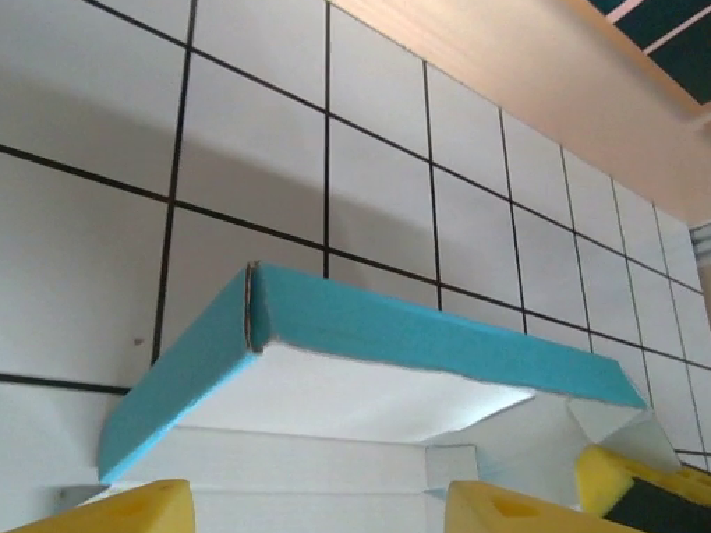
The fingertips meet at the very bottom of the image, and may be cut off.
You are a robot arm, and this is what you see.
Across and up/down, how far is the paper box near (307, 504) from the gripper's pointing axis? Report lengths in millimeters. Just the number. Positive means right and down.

[-4, 148]

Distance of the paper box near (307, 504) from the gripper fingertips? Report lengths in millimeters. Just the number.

205

